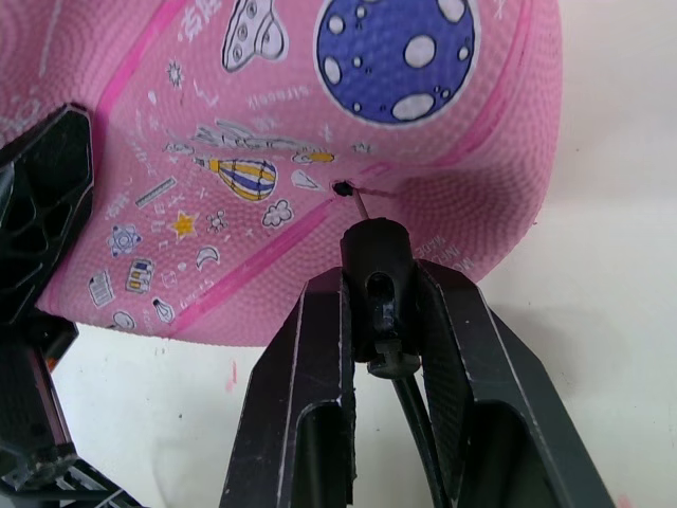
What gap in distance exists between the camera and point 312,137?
78 millimetres

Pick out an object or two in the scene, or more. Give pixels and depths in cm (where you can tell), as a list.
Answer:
- needle [358, 201]
- ball [316, 126]: 7.4 cm

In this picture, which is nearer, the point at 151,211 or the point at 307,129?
the point at 307,129

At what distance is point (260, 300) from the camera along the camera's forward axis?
0.412 ft

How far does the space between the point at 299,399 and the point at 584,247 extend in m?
0.123

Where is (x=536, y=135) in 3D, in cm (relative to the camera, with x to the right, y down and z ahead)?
(3.7, -2.1, 7.6)

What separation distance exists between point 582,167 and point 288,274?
0.348 ft

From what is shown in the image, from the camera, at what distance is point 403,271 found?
0.088m

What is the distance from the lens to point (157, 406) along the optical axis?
0.314m

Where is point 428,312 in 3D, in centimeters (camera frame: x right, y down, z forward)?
(1.8, 1.2, 8.1)

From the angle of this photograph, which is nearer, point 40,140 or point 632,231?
point 40,140

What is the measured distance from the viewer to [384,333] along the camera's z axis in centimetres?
8.4

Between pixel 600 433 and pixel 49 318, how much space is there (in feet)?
0.622

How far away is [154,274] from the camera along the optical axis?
0.410ft

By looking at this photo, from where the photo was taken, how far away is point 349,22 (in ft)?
0.210

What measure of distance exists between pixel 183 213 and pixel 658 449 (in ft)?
0.547

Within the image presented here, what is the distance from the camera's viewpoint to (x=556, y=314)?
14.7 centimetres
